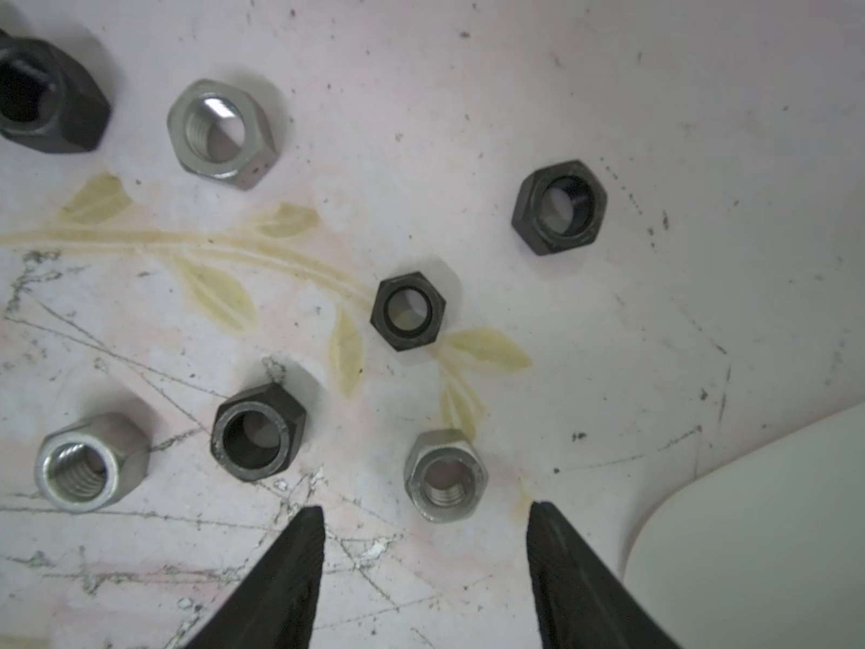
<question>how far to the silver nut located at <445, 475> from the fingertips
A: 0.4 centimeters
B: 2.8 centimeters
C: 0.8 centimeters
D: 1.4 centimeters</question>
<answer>B</answer>
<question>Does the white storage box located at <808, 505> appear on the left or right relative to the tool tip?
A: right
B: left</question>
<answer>A</answer>
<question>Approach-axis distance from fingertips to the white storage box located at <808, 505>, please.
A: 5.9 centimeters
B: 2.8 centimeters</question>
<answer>B</answer>
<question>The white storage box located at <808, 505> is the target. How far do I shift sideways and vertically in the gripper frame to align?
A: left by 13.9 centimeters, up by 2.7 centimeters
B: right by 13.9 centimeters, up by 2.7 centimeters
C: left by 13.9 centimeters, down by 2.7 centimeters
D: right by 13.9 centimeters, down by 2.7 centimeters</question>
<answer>D</answer>
